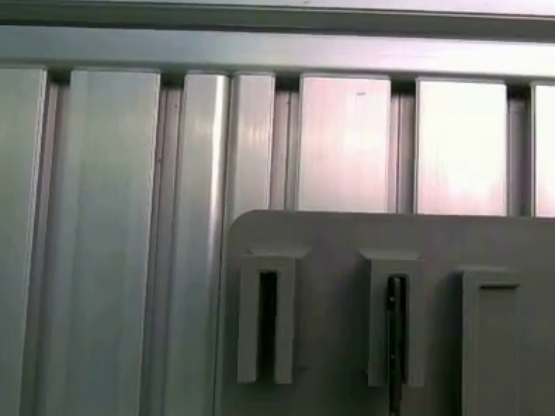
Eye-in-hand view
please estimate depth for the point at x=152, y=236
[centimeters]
18.5 centimeters
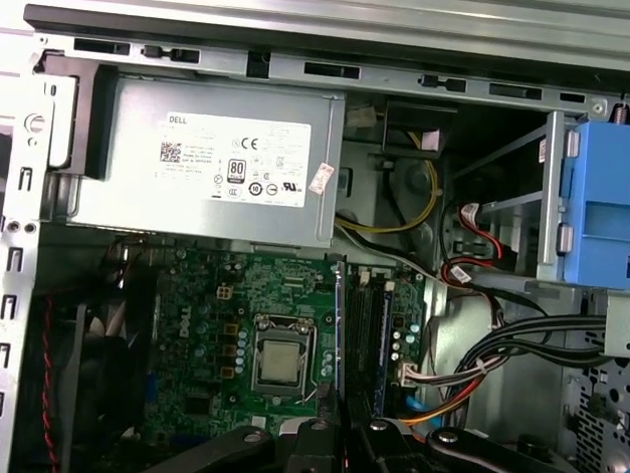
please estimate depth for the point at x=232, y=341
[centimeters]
33.5 centimeters
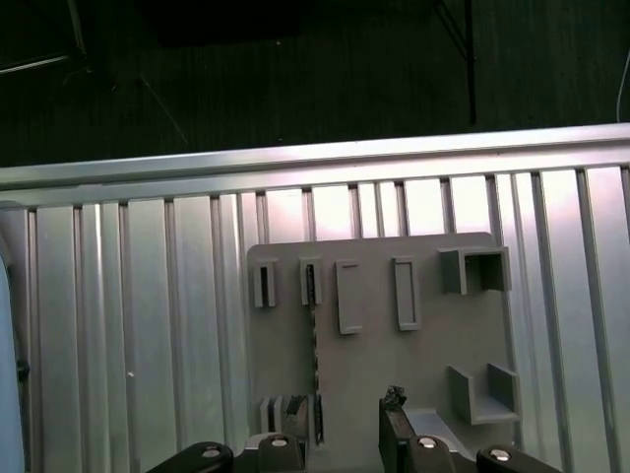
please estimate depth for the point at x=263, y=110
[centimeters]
114.5 centimeters
